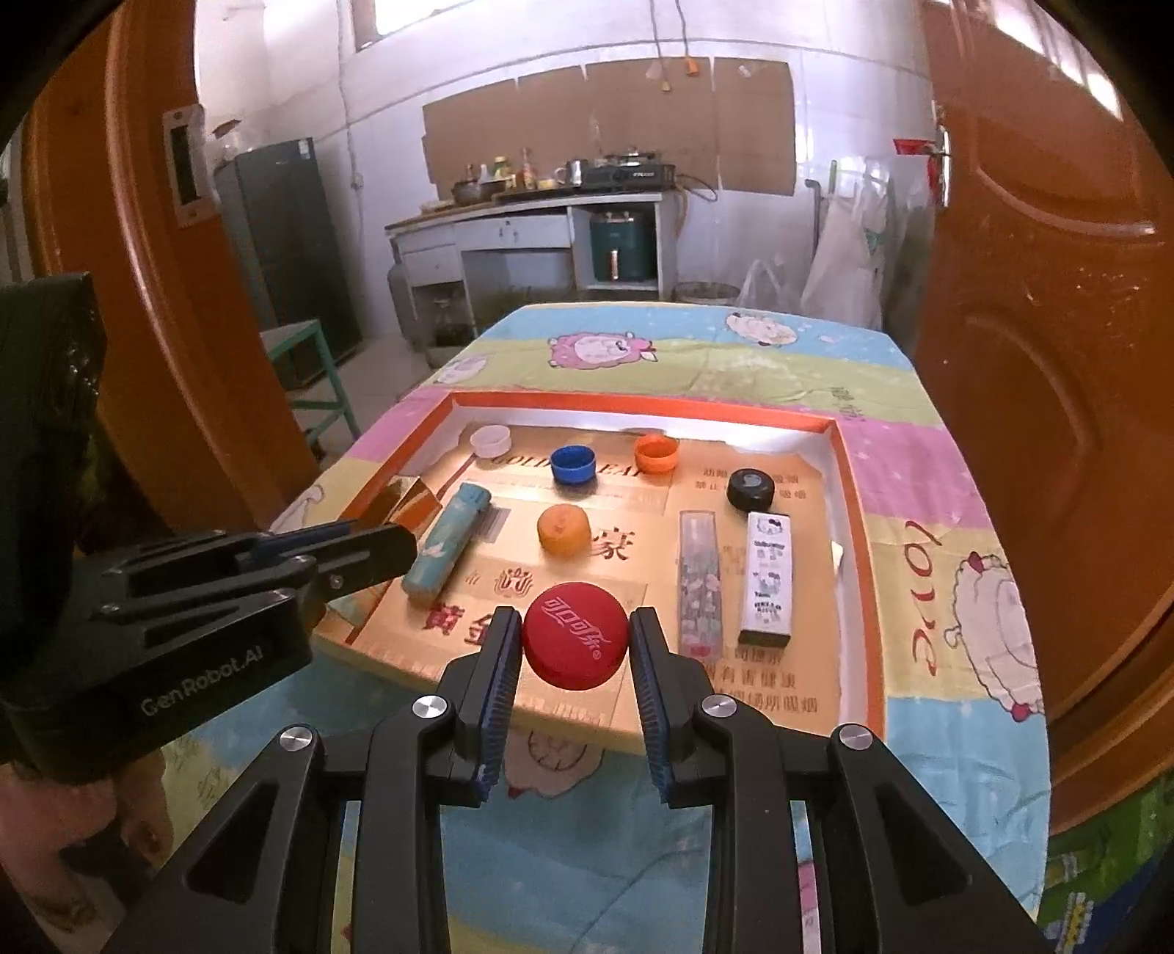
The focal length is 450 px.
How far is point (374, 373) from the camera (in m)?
2.206
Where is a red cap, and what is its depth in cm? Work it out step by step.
Pixel: (572, 627)
Edges: (574, 582), (574, 690)
Apparent span = 690 - 582 = 108 px
True span ≈ 3.0 cm
Depth = focal length · true span / apparent span = 450 · 3.0 / 108 = 12.5 cm
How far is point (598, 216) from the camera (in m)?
1.486
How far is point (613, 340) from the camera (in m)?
0.488
